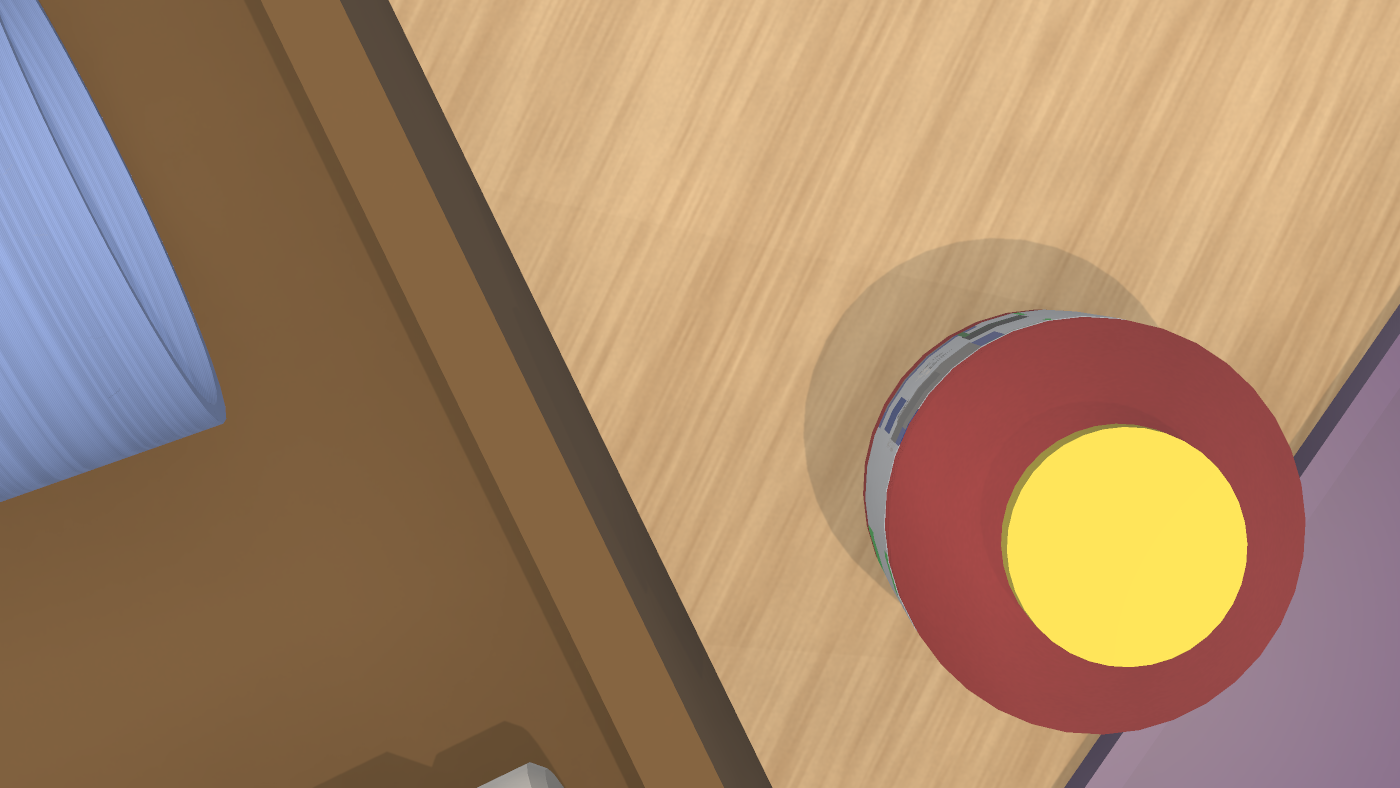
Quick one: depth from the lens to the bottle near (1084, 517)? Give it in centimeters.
66.7cm
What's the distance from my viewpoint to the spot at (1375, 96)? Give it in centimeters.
83.1cm
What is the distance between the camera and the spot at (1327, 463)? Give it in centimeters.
80.9cm
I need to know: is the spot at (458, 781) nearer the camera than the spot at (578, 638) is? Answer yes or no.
no
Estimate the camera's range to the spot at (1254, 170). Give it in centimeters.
83.1cm
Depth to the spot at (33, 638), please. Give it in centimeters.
83.0cm
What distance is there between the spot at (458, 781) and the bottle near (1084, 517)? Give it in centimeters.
19.0cm
